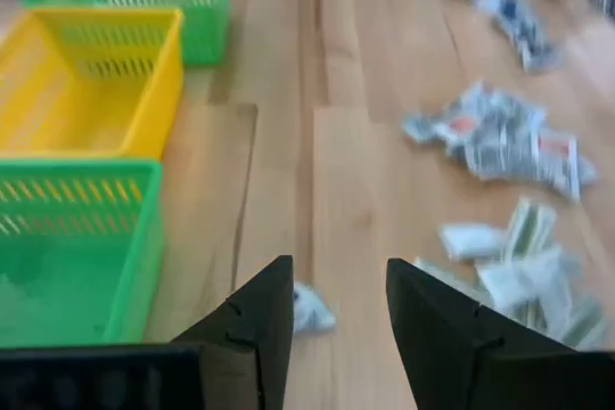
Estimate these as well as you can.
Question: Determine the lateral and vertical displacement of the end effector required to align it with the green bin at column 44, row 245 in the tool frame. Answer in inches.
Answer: left 6.5 inches and down 1.5 inches

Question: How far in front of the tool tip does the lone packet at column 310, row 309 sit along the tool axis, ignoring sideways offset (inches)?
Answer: about 2.7 inches

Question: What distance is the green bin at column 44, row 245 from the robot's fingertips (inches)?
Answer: about 7.6 inches

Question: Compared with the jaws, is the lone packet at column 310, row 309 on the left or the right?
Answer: left

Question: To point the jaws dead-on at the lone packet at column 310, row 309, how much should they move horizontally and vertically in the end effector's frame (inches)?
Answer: left 0.4 inches and down 2.4 inches

